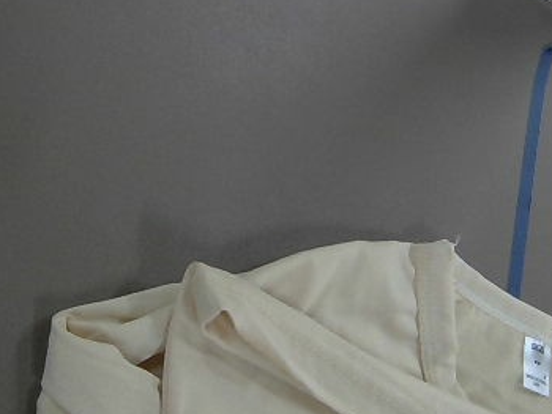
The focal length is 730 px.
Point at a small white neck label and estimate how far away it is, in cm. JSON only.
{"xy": [535, 350], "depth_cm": 37.8}
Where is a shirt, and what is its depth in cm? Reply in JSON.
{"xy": [314, 364], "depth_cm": 30.3}
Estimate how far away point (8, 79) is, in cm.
27.9
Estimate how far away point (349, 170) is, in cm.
34.9
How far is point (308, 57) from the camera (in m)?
0.355
